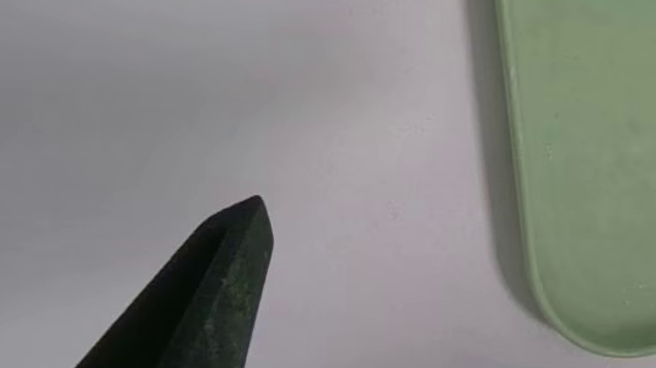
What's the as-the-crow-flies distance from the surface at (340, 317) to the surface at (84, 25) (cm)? around 10.6 centimeters
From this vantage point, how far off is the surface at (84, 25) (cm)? around 23.3 centimeters
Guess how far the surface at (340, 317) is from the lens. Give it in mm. around 241 millimeters
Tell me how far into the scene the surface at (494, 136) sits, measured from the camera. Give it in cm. around 23.7 centimeters
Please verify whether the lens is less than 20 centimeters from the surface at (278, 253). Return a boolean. false
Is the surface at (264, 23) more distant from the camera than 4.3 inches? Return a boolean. true
